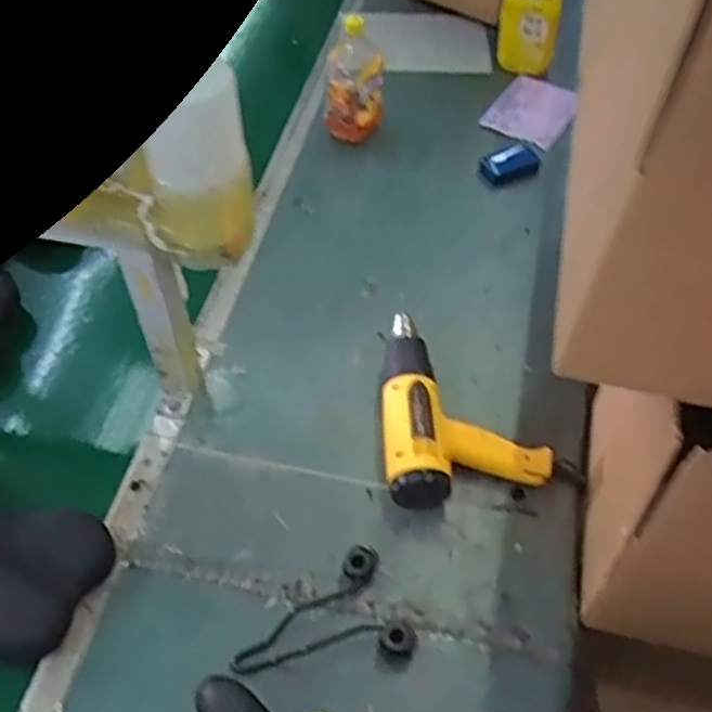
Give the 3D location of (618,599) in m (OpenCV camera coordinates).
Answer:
(0.263, 0.245, 0.773)

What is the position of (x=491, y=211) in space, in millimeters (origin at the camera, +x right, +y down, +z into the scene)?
(234, -249, 1322)

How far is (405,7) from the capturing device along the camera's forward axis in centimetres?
172.9

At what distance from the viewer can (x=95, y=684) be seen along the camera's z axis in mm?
799

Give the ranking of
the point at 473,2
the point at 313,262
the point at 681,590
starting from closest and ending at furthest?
the point at 681,590 < the point at 313,262 < the point at 473,2

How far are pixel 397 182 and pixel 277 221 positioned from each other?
10.91 inches

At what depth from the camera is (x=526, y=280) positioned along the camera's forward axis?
1148 millimetres

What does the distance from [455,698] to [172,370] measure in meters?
0.508

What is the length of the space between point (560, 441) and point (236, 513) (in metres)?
0.434

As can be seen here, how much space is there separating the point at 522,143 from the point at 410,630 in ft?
3.034

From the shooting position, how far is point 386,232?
126.1 cm

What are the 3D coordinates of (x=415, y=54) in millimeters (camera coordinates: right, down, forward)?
(137, -691, 1753)

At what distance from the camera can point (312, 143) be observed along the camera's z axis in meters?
1.388

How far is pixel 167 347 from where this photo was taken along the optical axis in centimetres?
94.1

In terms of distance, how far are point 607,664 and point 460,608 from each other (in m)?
0.375

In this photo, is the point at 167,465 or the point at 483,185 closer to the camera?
the point at 167,465

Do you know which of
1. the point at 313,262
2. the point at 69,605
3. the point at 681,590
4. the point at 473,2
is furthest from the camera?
the point at 473,2

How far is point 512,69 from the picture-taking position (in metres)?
1.571

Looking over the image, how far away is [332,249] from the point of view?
3.921 ft

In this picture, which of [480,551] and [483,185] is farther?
[483,185]

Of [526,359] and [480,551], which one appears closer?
[480,551]

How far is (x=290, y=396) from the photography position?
108.8 cm

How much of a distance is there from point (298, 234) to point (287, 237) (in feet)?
0.067
